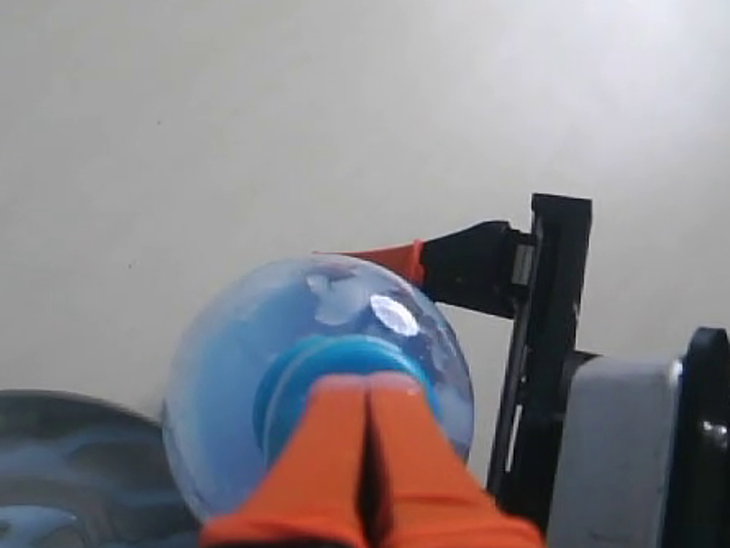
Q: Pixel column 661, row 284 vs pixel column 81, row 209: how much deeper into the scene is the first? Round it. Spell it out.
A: Eight centimetres.
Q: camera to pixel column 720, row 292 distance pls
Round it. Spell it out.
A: Forty-eight centimetres.
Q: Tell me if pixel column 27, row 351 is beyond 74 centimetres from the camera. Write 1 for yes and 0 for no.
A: 0
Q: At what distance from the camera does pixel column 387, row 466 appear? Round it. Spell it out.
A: Nine centimetres.
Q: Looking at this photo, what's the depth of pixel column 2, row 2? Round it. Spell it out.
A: Forty-one centimetres.
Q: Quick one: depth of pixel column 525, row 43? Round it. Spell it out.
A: Fifty centimetres.
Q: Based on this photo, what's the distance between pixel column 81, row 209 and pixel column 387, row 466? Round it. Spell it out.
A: Thirty-three centimetres.
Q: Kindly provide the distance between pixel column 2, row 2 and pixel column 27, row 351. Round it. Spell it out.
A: Nineteen centimetres.
